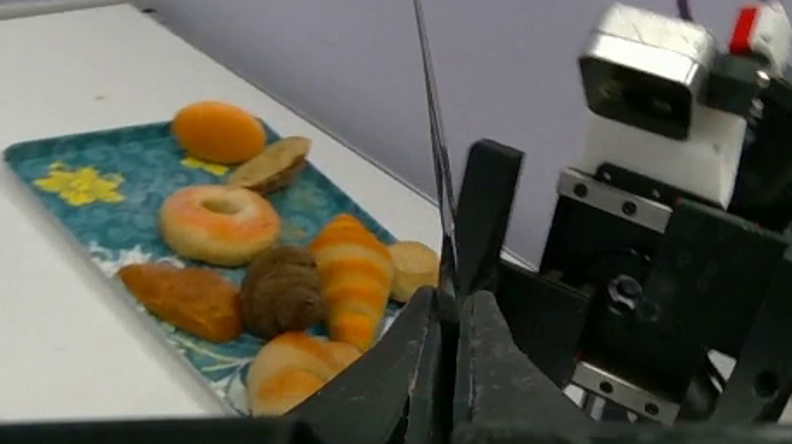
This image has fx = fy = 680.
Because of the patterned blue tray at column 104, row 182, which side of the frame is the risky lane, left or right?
Left.

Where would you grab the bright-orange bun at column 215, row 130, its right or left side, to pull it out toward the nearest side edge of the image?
Left.

